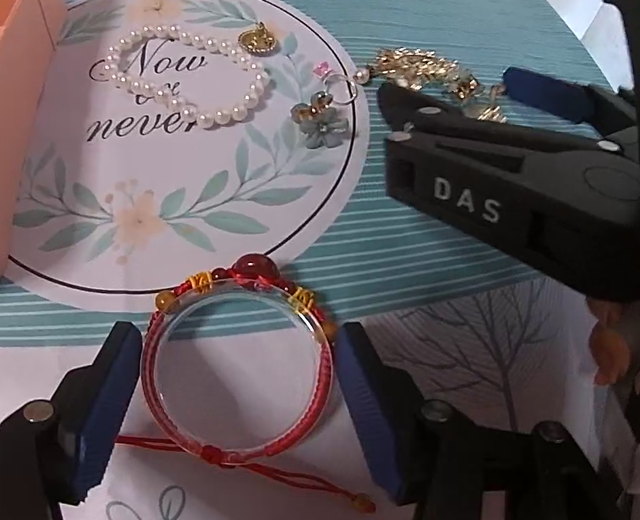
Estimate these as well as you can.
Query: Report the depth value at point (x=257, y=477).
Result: roughly 4.8 in
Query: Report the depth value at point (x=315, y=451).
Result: roughly 5.1 in
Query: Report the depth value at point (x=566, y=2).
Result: roughly 10.9 in
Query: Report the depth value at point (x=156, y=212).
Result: roughly 5.8 in
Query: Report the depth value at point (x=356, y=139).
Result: roughly 7.1 in
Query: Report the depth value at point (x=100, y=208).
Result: roughly 5.7 in
